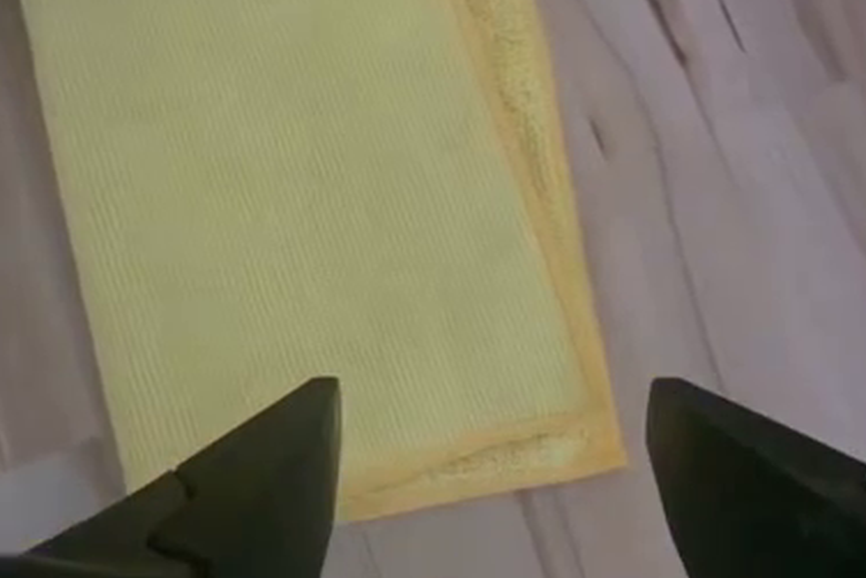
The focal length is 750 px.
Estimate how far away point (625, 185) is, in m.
0.238
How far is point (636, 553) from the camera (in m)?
0.224
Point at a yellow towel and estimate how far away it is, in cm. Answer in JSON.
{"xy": [291, 61], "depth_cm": 24.1}
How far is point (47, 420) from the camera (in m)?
0.225
